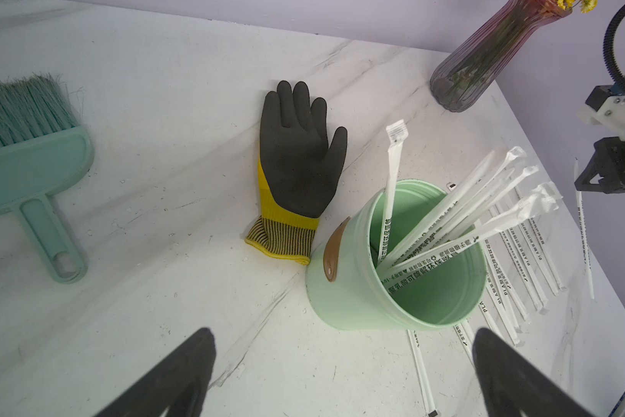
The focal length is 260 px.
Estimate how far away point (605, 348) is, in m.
0.460
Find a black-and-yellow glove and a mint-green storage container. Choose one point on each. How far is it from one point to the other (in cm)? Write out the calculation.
Black-and-yellow glove: pixel (300, 166), depth ≈ 33.3 cm
Mint-green storage container: pixel (351, 301), depth ≈ 20.8 cm
Difference in the image plane ≈ 13.1 cm
Depth difference = 33.3 − 20.8 = 12.5 cm
Total distance = √(difference in the image plane² + depth difference²) = √(13.1² + 12.5²) = 18.1 cm
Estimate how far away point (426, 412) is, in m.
0.296
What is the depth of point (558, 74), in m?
0.612
